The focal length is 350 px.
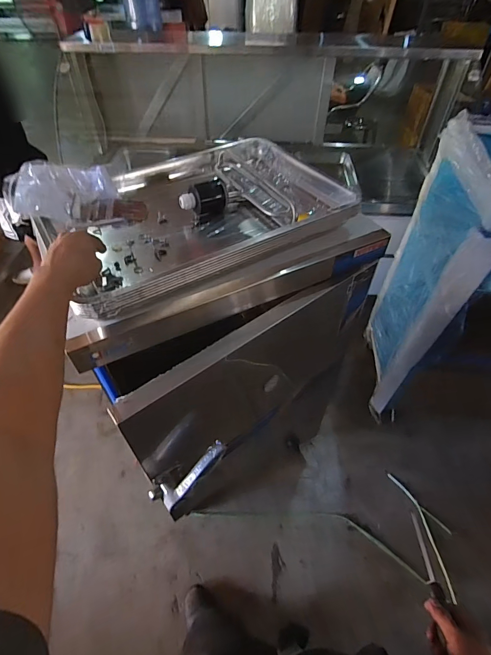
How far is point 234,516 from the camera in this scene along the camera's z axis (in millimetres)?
1422

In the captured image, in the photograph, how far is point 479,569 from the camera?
133.8 centimetres

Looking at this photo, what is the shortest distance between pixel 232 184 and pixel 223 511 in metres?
1.26

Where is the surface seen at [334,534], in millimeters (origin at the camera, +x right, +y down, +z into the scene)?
(354, 821, 1405)

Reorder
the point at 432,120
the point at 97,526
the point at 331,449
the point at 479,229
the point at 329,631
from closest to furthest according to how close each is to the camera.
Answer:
1. the point at 479,229
2. the point at 329,631
3. the point at 97,526
4. the point at 331,449
5. the point at 432,120

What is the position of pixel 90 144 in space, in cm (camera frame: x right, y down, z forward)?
(-80.0, -94.1, 182.7)

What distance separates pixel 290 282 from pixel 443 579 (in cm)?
135.3

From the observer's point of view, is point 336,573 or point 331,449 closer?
point 336,573

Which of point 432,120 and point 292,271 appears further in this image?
point 432,120

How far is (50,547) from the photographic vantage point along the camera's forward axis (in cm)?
23.9

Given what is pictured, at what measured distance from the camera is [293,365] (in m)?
1.59

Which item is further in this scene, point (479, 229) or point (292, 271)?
point (479, 229)

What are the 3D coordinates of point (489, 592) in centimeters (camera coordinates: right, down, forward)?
(89.7, 97.2, 130.2)

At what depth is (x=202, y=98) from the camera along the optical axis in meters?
1.83

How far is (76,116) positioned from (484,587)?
2.65 m

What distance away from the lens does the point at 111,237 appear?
70.3 cm

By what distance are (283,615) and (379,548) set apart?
433 mm

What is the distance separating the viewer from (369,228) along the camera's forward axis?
0.78 meters

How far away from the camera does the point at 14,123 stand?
5.567ft

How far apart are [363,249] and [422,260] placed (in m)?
0.67

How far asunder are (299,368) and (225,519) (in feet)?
2.25

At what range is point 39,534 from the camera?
9.23 inches

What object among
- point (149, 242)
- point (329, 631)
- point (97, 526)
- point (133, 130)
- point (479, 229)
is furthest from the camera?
point (133, 130)
